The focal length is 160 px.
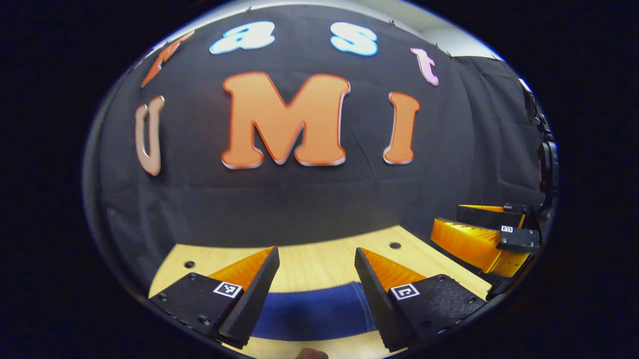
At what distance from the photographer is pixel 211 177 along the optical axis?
1.316 feet

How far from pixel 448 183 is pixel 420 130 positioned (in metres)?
0.428

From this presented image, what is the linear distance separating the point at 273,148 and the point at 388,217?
629 mm

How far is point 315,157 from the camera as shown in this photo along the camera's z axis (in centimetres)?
47.8

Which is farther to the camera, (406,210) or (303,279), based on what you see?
(406,210)

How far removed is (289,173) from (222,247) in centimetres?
42.9

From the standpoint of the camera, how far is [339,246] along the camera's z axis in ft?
2.102

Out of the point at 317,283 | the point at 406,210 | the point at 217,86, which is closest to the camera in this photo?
the point at 217,86

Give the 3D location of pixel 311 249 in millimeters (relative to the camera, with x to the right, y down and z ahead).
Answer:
(-34, 316, 614)

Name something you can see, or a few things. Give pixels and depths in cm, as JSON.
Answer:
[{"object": "light wood-grain counter", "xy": [319, 259], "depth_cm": 55.9}]

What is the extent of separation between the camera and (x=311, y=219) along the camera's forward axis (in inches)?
22.45

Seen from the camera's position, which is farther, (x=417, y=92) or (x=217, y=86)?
(x=417, y=92)

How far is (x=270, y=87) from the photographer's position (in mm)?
350

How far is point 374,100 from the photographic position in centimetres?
44.6

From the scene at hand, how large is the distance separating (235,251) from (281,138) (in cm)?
50.1

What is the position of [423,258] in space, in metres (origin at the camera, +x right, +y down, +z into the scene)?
(0.470, 0.393, 0.535)

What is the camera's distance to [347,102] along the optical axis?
0.427m

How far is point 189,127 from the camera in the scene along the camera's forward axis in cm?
32.4
